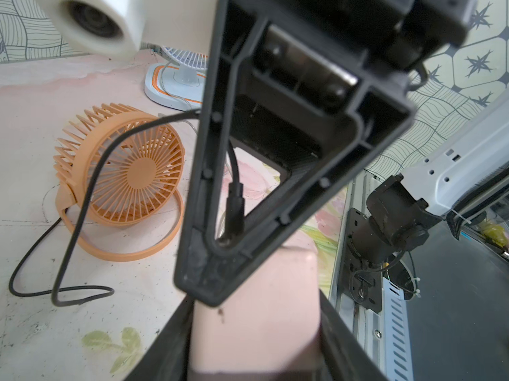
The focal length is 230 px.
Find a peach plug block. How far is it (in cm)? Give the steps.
Position in the image: (259, 291)
Opposite edges: (194, 315), (319, 311)
Span in the image = sqrt((319 - 194)**2 + (315 - 311)**2) = 125 px
True span ~ 4.0 cm
Distance = focal length * true span / span in the image = 230 * 4.0 / 125 = 7.4 cm
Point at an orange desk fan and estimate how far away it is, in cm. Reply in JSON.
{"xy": [129, 173], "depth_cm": 25.3}
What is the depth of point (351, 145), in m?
0.062
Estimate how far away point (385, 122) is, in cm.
6.4
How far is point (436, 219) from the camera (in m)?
0.300
